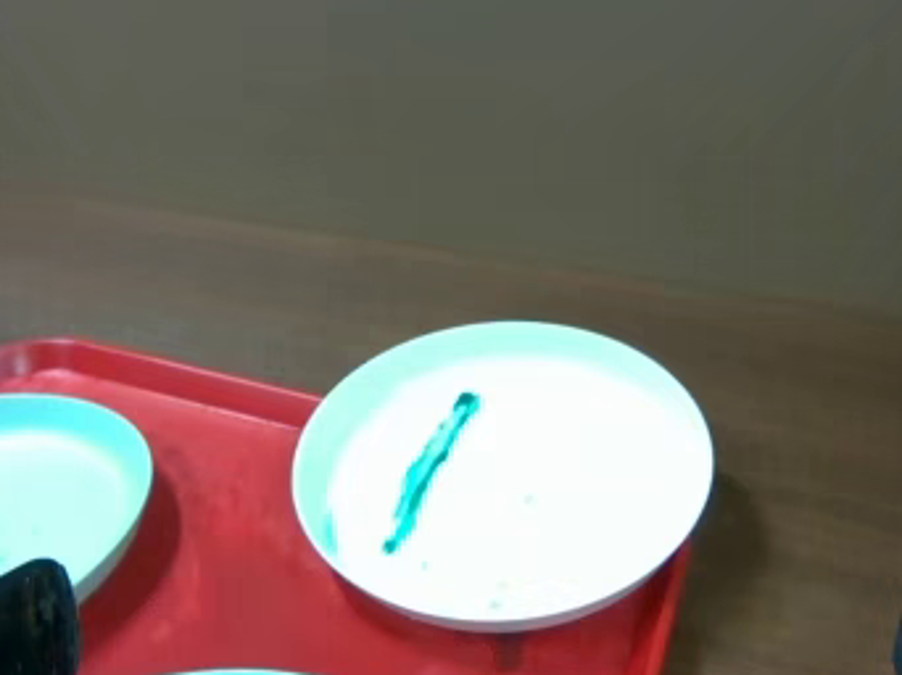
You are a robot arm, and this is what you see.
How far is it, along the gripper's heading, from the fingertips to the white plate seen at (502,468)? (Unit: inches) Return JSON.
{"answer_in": 10.0}
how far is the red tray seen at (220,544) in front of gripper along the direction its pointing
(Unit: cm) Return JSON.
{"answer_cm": 21.7}
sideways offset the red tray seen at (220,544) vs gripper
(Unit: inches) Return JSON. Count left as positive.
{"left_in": 4.6}
